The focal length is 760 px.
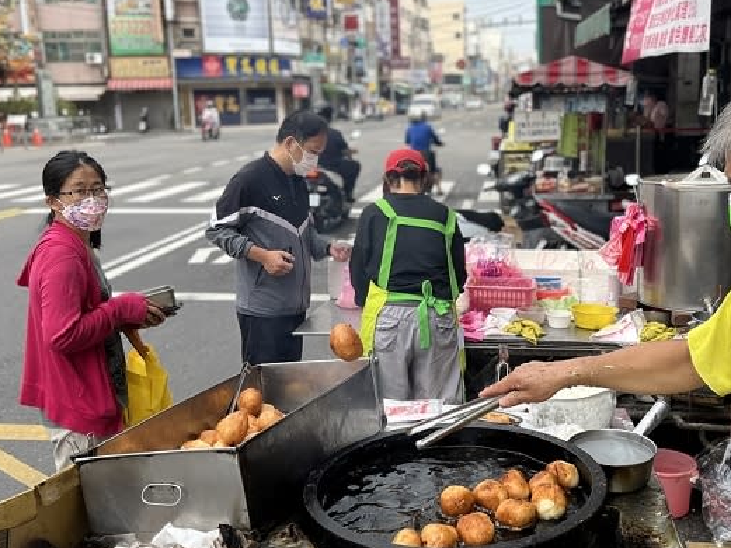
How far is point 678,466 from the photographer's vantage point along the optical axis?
3.90 meters

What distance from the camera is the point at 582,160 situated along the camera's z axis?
485 inches

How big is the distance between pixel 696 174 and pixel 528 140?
314 inches

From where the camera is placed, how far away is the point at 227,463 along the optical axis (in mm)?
2295

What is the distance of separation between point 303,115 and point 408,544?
3.24 metres

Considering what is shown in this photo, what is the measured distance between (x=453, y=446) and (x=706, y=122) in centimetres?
864

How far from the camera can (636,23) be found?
7.29 m

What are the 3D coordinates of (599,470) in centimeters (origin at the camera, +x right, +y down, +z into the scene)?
(77, 65, 247)

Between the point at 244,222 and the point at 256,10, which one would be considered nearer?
the point at 244,222

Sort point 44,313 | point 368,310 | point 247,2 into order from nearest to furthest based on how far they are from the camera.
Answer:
point 44,313 < point 368,310 < point 247,2

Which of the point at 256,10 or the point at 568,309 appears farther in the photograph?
the point at 256,10

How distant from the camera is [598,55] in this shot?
562 inches

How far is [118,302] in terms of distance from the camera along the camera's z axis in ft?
10.6

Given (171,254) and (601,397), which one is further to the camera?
(171,254)

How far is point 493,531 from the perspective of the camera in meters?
2.25

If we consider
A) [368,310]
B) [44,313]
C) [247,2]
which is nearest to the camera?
[44,313]

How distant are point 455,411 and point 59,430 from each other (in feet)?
5.53

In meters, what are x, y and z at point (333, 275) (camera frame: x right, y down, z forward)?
(-0.22, 0.01, 5.44)

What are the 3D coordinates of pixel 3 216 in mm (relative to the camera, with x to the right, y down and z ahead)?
(-6751, -1081, 14840)

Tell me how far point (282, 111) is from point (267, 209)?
5280cm

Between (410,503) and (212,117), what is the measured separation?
3598cm

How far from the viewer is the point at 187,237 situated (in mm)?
12432

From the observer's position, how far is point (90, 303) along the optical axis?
3.28 meters
